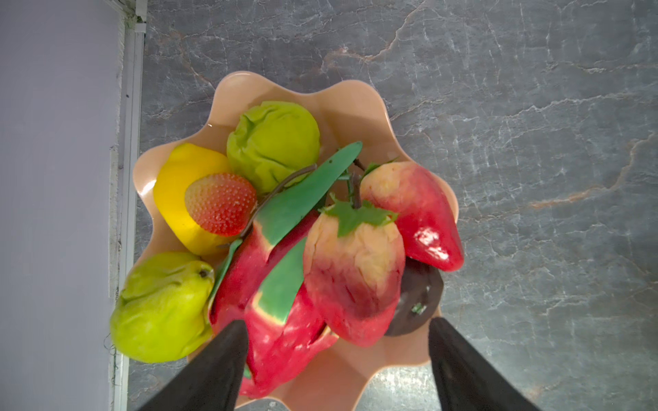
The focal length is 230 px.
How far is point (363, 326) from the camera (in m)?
0.11
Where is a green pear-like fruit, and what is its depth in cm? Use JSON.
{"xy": [158, 323], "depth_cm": 14.0}
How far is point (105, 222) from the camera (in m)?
0.29
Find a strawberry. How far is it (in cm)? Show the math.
Location: (220, 197)
Edge pixels: (206, 230), (231, 173)
Span in the image = √((231 - 206)² + (230 - 173)²) = 62 px
Real span ≈ 3.5 cm
Depth = focal length · real span / span in the image = 230 · 3.5 / 62 = 13.0 cm
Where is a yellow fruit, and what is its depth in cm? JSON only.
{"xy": [193, 161], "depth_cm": 16.1}
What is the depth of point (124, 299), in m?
0.15
